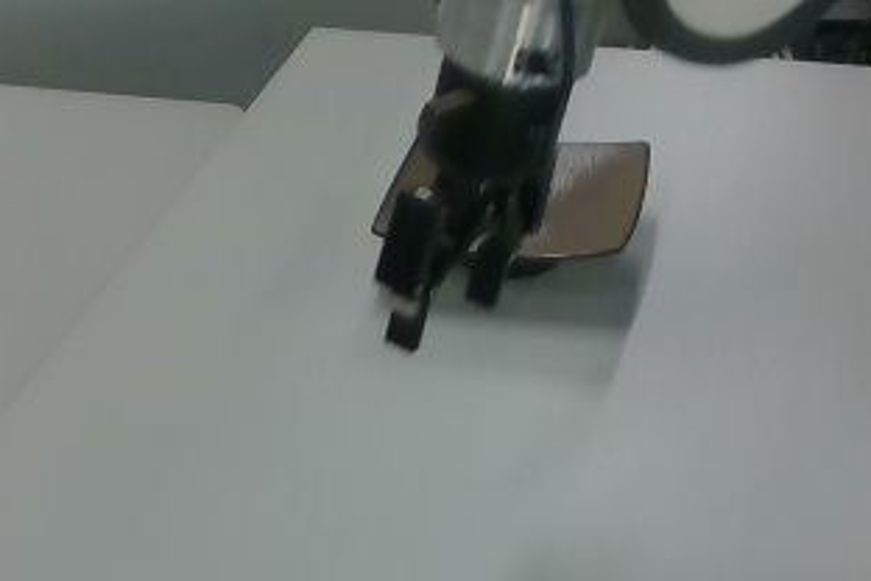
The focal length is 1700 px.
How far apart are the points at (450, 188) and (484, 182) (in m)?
0.024
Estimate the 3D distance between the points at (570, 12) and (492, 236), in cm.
18.5
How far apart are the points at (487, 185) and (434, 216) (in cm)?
5.8
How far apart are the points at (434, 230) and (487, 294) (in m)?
0.133
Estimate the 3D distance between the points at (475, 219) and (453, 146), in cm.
4.7
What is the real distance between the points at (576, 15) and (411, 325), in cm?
19.9
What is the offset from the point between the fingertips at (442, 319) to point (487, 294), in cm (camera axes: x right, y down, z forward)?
3.1, -1.8, 2.4
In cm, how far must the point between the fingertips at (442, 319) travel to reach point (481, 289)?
4.3
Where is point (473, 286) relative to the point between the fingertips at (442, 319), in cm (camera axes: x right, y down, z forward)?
2.3, -2.4, 2.8
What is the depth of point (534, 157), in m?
0.954
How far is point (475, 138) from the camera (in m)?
0.944
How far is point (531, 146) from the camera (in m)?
0.948
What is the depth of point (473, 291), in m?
1.079
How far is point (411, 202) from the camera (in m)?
0.948
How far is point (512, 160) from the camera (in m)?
0.948
